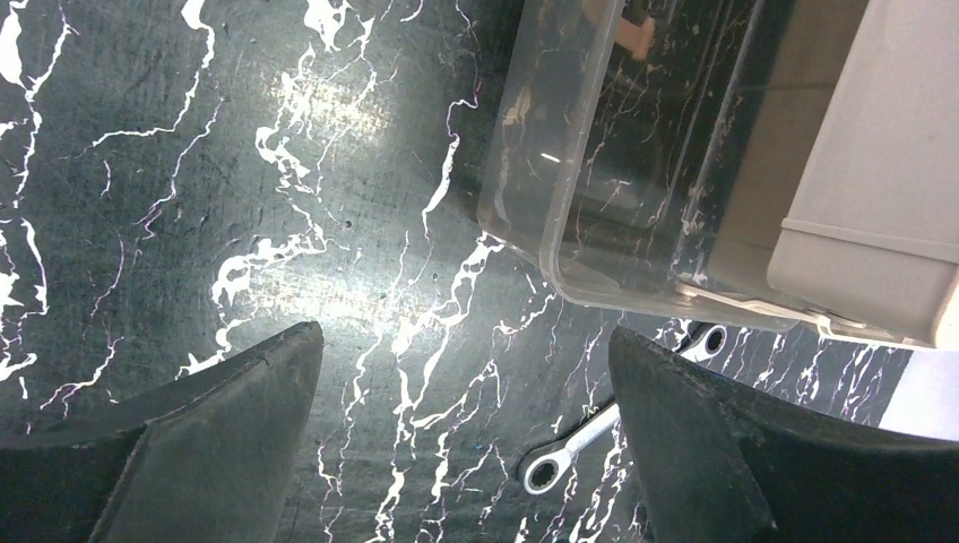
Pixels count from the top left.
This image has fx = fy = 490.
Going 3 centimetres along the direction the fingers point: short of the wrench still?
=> Yes.
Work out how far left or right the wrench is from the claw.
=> Right by 6.1 centimetres.
